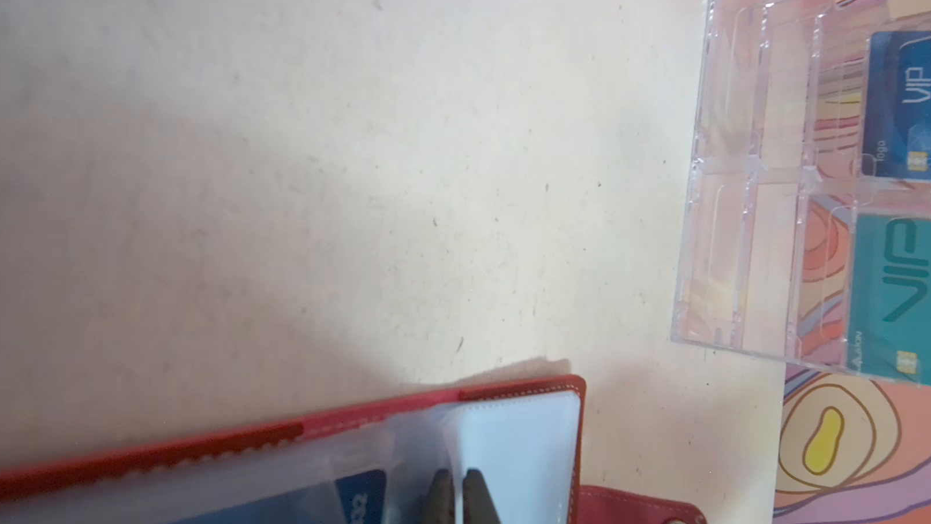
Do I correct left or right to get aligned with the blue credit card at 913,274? Right
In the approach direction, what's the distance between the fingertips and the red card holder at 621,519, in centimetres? About 3.0 centimetres
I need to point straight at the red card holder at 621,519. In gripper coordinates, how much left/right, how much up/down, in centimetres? 6.3 centimetres right; 5.7 centimetres down
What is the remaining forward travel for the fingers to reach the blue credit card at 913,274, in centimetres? About 13.2 centimetres
